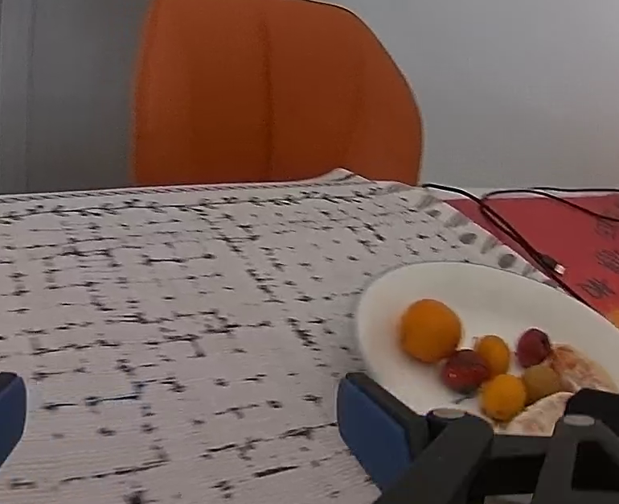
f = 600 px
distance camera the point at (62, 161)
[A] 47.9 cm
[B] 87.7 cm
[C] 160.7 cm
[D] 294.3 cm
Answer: [C]
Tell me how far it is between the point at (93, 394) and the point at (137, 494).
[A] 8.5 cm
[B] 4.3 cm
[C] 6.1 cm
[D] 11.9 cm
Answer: [C]
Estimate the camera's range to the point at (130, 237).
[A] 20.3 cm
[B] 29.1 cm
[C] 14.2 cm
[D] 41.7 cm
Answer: [D]
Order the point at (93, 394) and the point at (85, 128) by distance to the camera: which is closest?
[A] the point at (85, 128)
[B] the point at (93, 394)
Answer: [B]
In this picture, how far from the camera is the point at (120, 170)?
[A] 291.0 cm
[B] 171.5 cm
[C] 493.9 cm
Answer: [B]
